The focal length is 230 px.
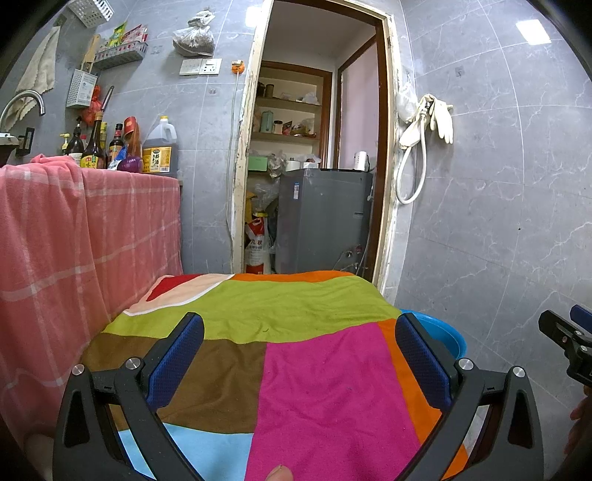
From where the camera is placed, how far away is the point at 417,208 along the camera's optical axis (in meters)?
1.001

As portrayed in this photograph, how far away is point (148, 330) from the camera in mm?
257

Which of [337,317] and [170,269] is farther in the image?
[170,269]

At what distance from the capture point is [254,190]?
1855 millimetres

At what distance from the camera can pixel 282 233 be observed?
1.635 meters

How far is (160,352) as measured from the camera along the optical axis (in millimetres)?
72

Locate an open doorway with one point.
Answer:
(315, 166)

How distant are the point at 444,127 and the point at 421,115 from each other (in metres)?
0.134

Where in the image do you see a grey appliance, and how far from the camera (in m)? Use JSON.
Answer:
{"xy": [322, 218], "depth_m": 1.341}

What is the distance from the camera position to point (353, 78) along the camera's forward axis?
155.4 centimetres

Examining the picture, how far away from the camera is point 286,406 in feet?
0.626

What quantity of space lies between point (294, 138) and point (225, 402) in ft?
7.335

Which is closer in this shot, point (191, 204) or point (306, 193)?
point (191, 204)

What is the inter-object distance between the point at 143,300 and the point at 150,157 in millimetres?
551

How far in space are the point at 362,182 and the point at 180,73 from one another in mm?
1190

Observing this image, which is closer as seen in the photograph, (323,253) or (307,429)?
(307,429)

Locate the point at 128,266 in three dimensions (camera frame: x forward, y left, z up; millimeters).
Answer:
(346, 324, -33)

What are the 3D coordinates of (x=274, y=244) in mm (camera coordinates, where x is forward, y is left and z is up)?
(1844, 184, 36)

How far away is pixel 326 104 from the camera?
1.942 meters
